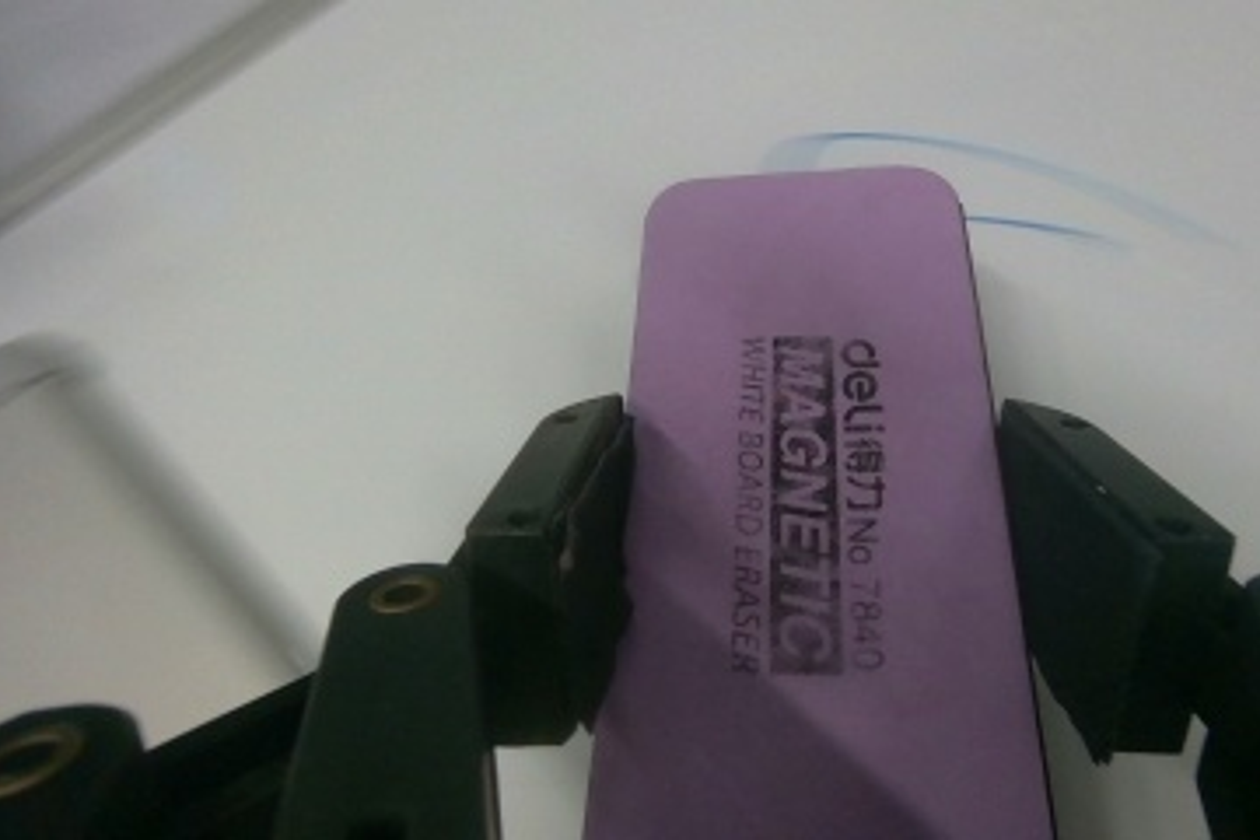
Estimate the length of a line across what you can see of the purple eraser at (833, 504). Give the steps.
True size ≈ 4.1 cm
Edges: (631, 504), (1002, 504)
Size in pixels = 1002 - 631 = 371 px
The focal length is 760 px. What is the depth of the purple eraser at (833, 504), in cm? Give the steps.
Depth = focal length × true size / size in pixels = 760 × 4.1 / 371 = 8.4 cm
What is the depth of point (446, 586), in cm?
6.5
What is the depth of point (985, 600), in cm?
8.0
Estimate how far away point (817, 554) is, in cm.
8.3
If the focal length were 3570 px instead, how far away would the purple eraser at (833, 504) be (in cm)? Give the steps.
Depth = focal length × true size / size in pixels = 3570 × 4.1 / 371 = 39.5 cm
